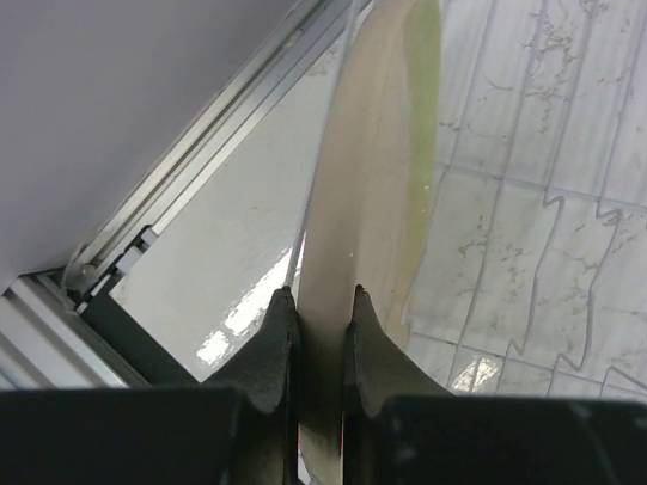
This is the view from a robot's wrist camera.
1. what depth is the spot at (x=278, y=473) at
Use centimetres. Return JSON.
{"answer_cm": 6.8}
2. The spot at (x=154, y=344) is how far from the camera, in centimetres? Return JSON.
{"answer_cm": 34.2}
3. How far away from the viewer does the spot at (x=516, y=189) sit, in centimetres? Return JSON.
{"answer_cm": 30.6}
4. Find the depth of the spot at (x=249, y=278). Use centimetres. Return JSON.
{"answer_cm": 32.9}
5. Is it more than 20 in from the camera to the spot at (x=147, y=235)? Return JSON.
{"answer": false}
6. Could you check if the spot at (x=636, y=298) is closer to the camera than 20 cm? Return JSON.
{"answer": false}
